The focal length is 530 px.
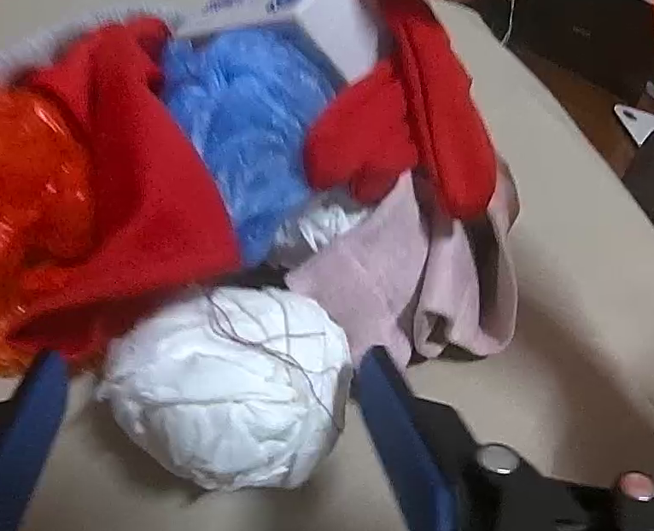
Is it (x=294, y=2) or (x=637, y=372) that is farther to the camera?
(x=637, y=372)

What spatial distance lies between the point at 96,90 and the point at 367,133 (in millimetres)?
76

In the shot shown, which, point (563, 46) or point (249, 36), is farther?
point (563, 46)

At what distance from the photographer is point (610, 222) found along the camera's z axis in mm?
239

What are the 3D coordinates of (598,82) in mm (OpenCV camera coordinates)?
(1002, -610, 1615)

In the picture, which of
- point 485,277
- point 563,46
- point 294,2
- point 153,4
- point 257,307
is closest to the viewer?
point 257,307

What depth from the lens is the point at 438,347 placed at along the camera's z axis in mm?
166

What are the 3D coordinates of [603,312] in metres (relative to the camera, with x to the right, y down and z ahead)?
(0.117, 0.021, 0.197)

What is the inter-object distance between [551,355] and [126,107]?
16.2 cm

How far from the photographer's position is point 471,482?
3.14 inches

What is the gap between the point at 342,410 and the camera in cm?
12.5

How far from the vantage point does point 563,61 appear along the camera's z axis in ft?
5.414

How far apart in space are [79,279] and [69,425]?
5.2 centimetres

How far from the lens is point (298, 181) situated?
0.134 m

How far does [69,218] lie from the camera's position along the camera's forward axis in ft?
0.369

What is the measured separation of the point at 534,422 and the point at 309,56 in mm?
137

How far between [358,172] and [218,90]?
4.4cm

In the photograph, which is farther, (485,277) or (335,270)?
(485,277)

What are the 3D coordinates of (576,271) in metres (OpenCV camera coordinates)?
(0.110, 0.004, 0.211)

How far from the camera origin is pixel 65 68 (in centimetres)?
13.7

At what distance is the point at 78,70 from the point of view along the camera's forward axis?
13.8cm

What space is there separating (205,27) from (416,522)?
0.564ft

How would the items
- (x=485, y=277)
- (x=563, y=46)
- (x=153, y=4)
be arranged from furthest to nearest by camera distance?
(x=563, y=46), (x=153, y=4), (x=485, y=277)
